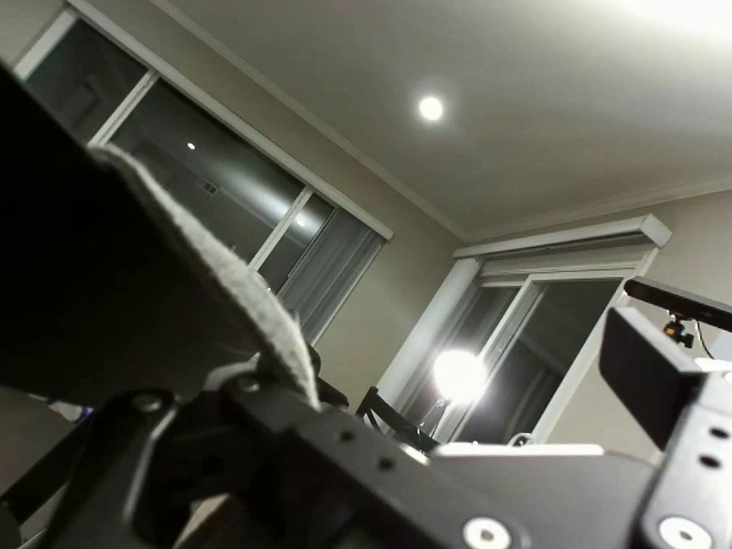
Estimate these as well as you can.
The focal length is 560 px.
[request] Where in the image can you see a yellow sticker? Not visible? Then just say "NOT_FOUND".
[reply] NOT_FOUND
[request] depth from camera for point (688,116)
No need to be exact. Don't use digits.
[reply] Two hundred thirty-seven centimetres.
